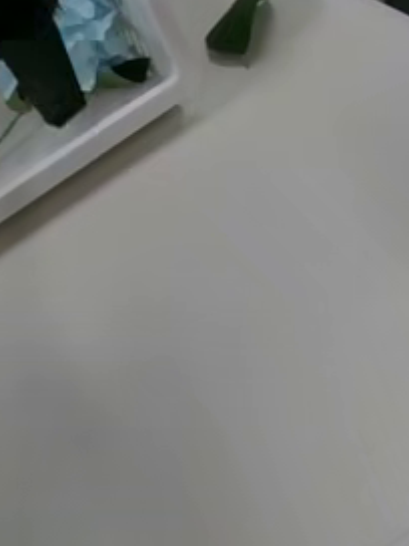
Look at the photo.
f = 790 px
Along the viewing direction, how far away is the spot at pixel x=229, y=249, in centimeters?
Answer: The spot at pixel x=229, y=249 sits about 58.6 cm away.
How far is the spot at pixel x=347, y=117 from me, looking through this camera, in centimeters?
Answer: I'd estimate 63.1 cm.
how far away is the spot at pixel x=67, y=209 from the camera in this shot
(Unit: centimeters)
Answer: About 69.8 cm.
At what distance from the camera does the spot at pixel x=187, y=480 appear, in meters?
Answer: About 0.470 m from the camera.
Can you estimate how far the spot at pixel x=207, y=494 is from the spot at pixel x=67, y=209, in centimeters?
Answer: approx 32.7 cm
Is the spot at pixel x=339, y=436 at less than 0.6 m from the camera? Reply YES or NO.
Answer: YES
